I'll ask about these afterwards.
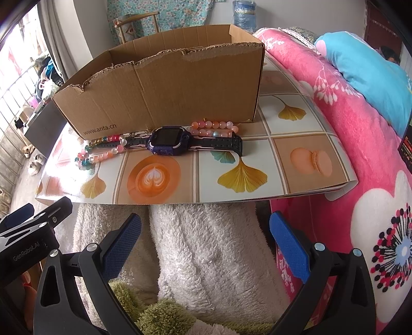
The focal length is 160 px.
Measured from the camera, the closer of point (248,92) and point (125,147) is point (248,92).
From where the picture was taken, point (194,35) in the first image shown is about 263 mm away.
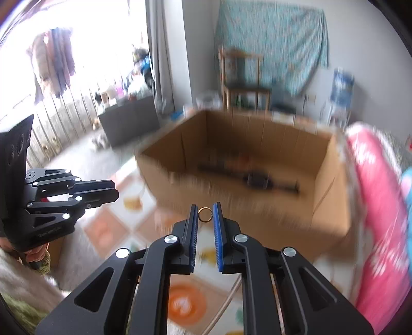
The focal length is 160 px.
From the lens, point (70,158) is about 1375 mm away.
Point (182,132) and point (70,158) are 1863 mm apart.
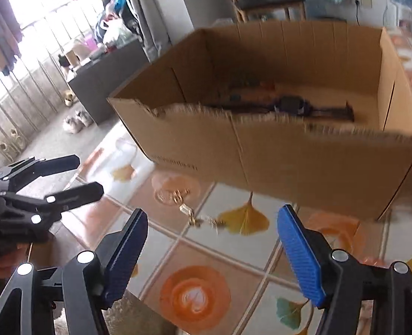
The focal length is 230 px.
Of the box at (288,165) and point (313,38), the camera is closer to the box at (288,165).
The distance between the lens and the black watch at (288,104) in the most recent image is 288 mm.
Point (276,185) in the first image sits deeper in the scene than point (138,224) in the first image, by 40 mm.
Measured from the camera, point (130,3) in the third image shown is 1327 mm away.
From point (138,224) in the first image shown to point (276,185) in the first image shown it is 130 mm.
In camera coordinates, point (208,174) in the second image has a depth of 345 mm.
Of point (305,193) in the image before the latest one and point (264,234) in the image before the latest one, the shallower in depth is point (264,234) in the image before the latest one.
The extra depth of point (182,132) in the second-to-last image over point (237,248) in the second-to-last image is 246 mm.
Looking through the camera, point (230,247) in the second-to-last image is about 74 mm away.
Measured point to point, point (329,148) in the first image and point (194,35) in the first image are 348 mm apart.
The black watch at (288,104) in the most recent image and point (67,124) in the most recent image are 1732 mm apart.
